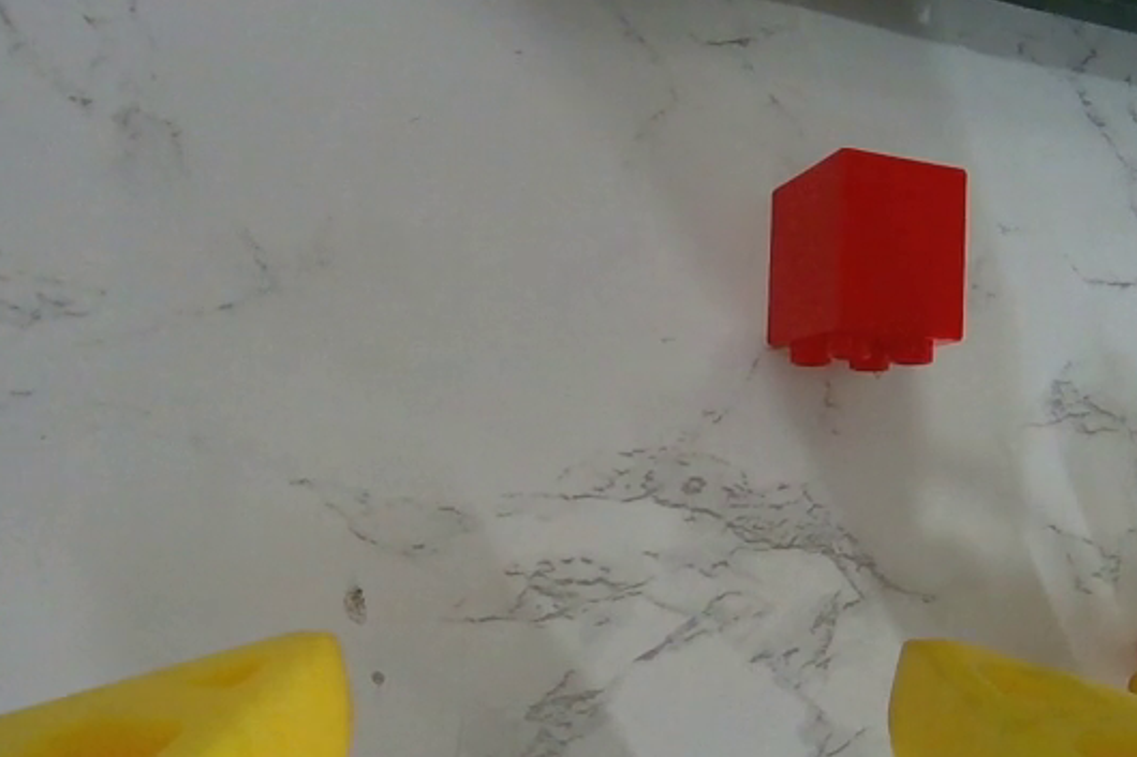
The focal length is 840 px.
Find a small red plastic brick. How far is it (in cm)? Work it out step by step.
Pixel: (869, 228)
Edge pixels: (770, 256), (963, 263)
Size in pixels = √((963 - 770)² + (263 - 256)²) = 193 px
Physical size ≈ 4.3 cm
Depth = focal length · physical size / size in pixels = 840 · 4.3 / 193 = 18.7 cm
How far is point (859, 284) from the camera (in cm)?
17.5
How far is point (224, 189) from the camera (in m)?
0.168
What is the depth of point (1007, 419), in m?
0.223
